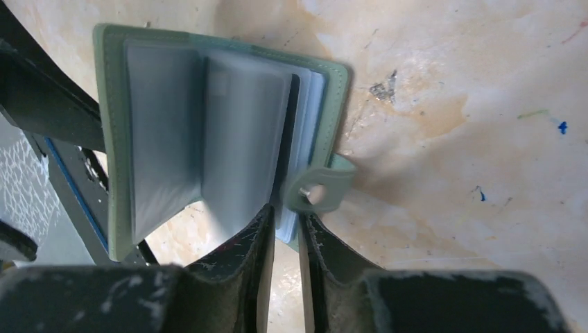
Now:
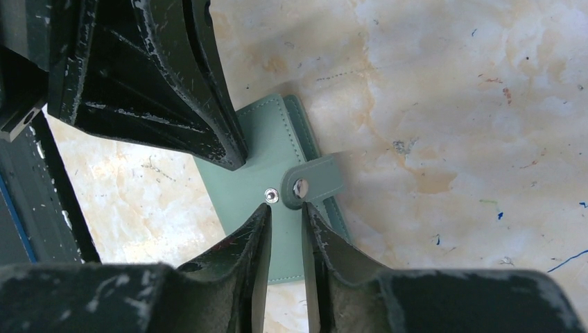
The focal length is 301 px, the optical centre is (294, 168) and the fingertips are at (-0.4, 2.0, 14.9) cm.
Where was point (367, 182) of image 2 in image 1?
[362, 150]
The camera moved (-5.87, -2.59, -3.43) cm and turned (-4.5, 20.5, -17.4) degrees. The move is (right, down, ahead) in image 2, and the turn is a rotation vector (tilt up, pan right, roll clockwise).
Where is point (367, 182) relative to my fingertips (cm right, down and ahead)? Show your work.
Same point in image 1: (362, 150)
Lens distortion: small
Corrected for the turn = (362, 150) rotated by (4.5, -20.5, 17.4) degrees = (260, 131)
Parallax in x = 260 − 367 = -107 px
Pixels from centre = 260 − 294 = -34 px
Depth = (focal length × move right − pixels from centre × move ahead) ÷ parallax = (301 × (-5.87) − (-34) × (-3.43)) ÷ (-107) = (-1766.87 − 116.62) ÷ (-107) = -1883.49 ÷ (-107) = 17.6 cm
Right of the camera = (x − centre x) × depth ÷ focal length = (367 − 294) × 17.6 ÷ 301 = 4.3 cm
Down from the camera = (y − centre y) × depth ÷ focal length = (182 − 168) × 17.6 ÷ 301 = 0.8 cm
Offset = (right, down, depth) − fingertips = (4.3, 0.8, 17.6) − (-0.4, 2.0, 14.9) = (4.7, -1.2, 2.7) cm
Between the fingers? no
